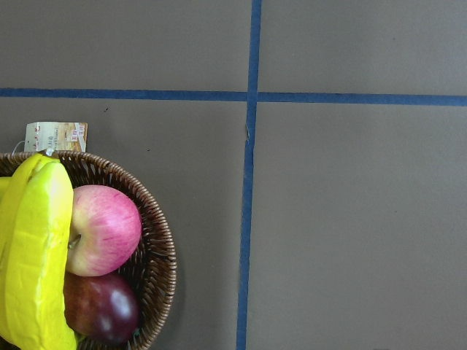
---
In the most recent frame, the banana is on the left.
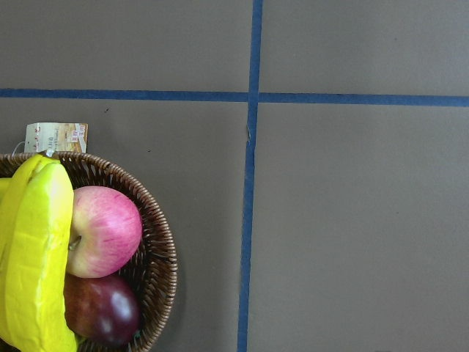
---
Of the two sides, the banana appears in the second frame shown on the left.
